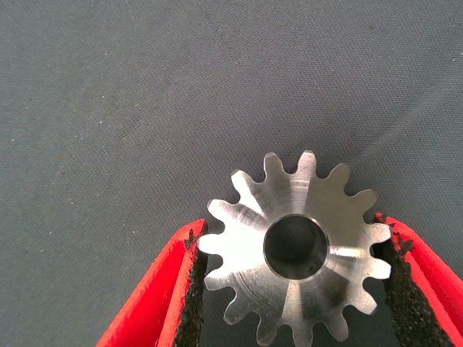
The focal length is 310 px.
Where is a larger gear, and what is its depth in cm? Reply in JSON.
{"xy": [301, 287], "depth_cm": 7.5}
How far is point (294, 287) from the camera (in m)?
0.075
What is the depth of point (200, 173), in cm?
11.3
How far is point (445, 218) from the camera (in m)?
0.118
